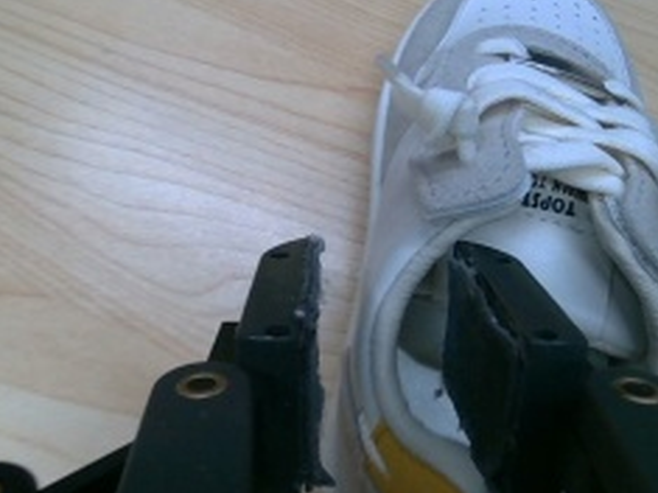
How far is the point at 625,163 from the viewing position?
0.363 ft

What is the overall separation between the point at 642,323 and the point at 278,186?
0.322 ft

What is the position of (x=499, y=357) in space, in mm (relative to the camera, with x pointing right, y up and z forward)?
(22, -14, 77)

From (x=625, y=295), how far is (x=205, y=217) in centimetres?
10.4

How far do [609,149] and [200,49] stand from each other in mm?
123

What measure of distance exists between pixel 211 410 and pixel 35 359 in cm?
9.7

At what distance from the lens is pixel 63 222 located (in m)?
0.158

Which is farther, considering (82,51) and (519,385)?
(82,51)

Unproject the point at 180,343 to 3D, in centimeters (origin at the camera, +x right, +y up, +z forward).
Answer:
(-3.7, -2.4, 15.0)

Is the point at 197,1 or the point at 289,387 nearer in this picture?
the point at 289,387

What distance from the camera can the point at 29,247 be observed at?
15.5cm

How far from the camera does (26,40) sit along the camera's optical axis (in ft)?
0.586

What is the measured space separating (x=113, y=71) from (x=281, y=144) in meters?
0.053

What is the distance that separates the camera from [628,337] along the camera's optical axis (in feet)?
0.351

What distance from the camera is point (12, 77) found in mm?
173

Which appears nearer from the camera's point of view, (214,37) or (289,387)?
(289,387)

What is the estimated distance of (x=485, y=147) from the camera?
107 mm

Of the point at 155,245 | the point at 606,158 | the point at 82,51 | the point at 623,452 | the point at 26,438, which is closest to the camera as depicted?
the point at 623,452

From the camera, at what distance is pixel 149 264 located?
0.156 metres

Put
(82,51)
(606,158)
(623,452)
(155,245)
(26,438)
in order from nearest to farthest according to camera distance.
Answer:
(623,452), (606,158), (26,438), (155,245), (82,51)

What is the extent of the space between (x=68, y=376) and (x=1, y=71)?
3.59 inches

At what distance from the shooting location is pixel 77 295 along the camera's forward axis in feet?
0.496

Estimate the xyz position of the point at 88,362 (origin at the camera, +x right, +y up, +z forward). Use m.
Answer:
(-0.058, -0.028, 0.145)
